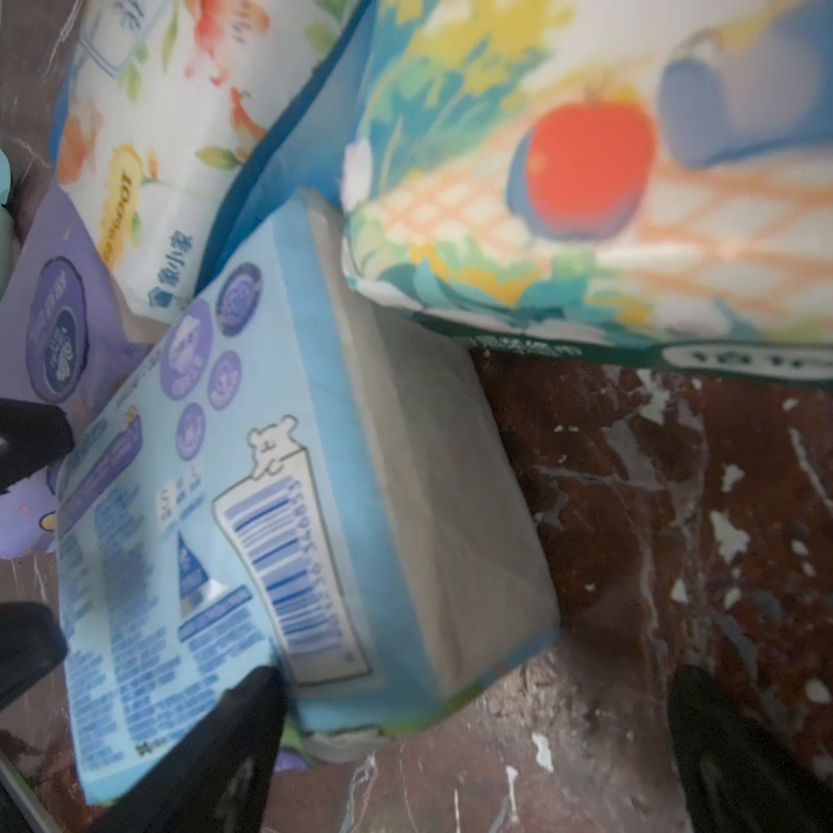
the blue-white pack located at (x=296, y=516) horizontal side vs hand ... left
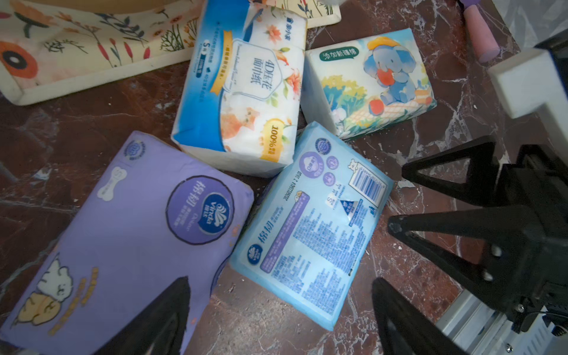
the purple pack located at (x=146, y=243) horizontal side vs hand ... left
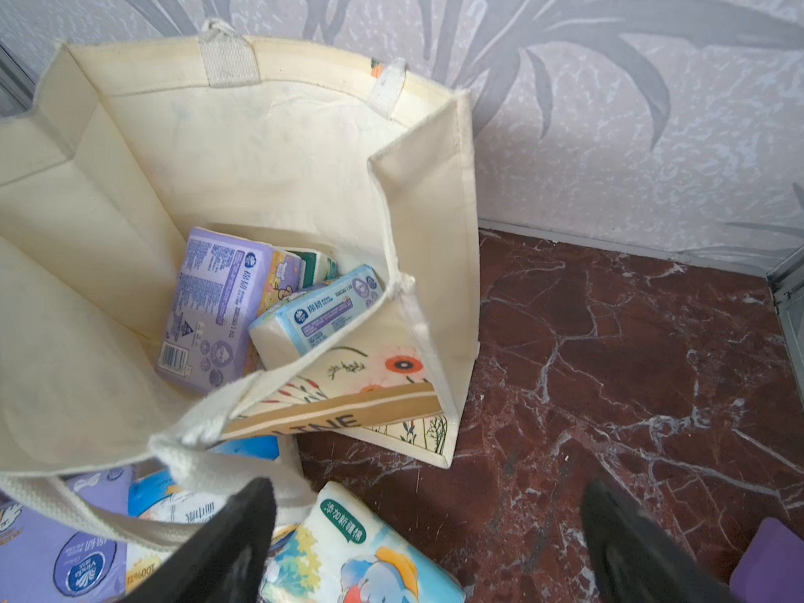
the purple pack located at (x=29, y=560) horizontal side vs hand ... left
